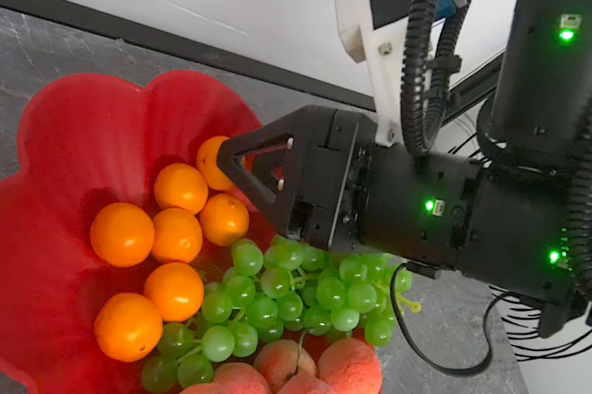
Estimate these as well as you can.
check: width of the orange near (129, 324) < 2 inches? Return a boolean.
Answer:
True
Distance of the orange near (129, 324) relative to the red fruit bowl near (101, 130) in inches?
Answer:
Straight line: 3.9 inches.
